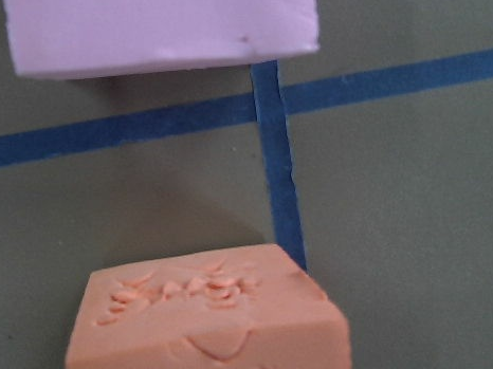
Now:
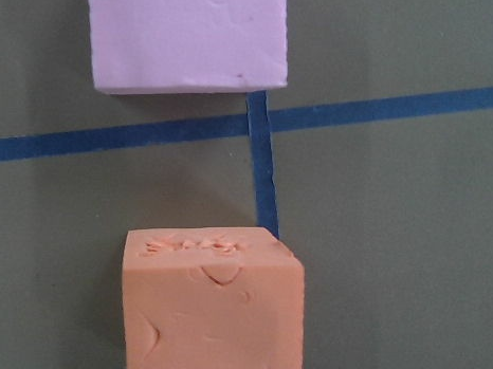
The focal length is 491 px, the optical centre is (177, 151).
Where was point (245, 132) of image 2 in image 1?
[253, 118]
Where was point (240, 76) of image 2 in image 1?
[245, 40]
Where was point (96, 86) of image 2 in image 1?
[19, 70]
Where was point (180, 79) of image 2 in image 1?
[151, 52]
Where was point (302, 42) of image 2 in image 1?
out of view
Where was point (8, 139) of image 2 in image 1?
out of view
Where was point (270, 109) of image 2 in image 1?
[284, 84]
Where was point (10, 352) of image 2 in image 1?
out of view
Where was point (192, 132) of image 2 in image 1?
[180, 123]
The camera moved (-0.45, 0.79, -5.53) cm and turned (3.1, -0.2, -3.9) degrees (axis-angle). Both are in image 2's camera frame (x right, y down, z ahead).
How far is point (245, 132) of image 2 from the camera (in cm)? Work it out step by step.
Same point in image 1: (253, 118)
Lens distortion: small
With the camera's turn undone = (253, 118) rotated by (-3.1, 0.2, 3.9) degrees = (256, 150)
Parallax in y = 150 − 132 = 18 px
Pixels from centre = 150 − 151 = -1 px
Depth = (focal length × move down − pixels from centre × move ahead) / parallax = (491 × 0.79 − (-1) × (-5.53)) / 18 = (387.89 − 5.53) / 18 = 382.36 / 18 = 21.2 cm
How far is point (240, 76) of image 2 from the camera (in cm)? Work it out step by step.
Same point in image 1: (245, 40)
Lens distortion: small
With the camera's turn undone = (245, 40) rotated by (-3.1, 0.2, 3.9) degrees = (252, 72)
Parallax in x = 252 − 240 = 12 px
Pixels from centre = 252 − 177 = 75 px
Depth = (focal length × move right − pixels from centre × move ahead) / parallax = (491 × (-0.45) − 75 × (-5.53)) / 12 = (-220.95 − (-414.75)) / 12 = 193.8 / 12 = 16.2 cm
